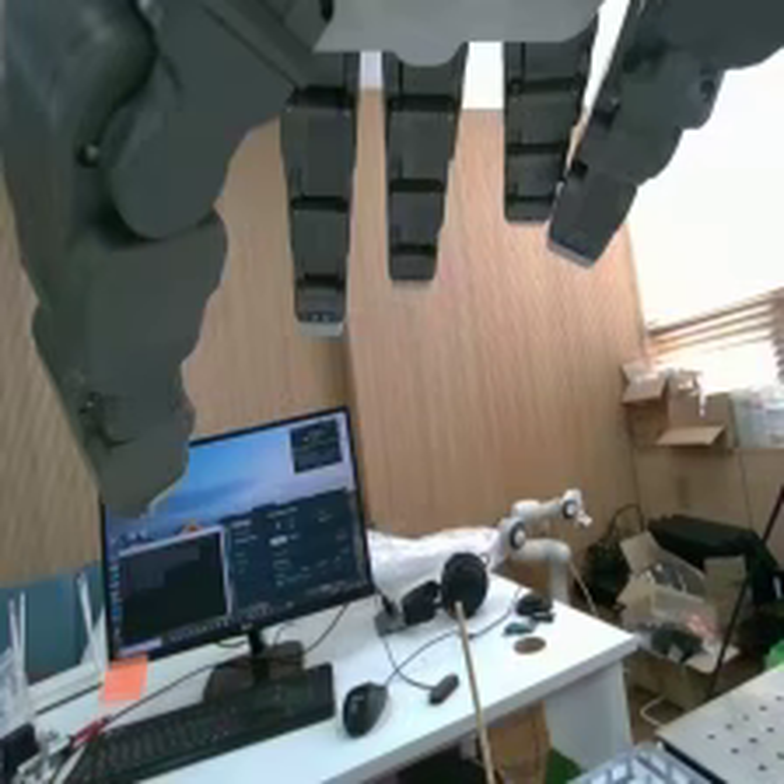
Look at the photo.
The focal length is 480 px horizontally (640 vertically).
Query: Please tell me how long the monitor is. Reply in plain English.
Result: Around 532 mm, longest side.
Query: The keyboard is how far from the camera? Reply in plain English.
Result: Depth: 816 mm.
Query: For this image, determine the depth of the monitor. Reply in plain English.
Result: Close to 1043 mm.
